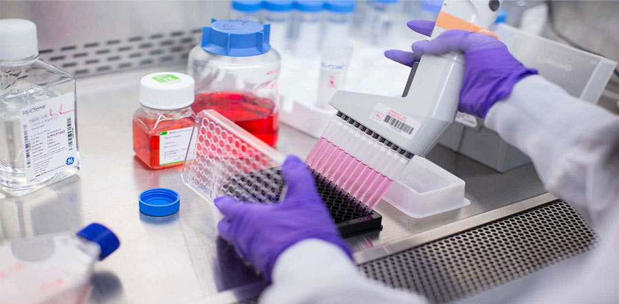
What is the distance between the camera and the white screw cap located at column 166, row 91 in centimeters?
81.8 cm
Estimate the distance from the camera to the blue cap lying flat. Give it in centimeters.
81.1 cm
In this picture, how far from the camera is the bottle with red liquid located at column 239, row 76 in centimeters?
94.4 cm
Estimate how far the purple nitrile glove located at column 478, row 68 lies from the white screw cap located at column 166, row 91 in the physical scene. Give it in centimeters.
29.2 cm
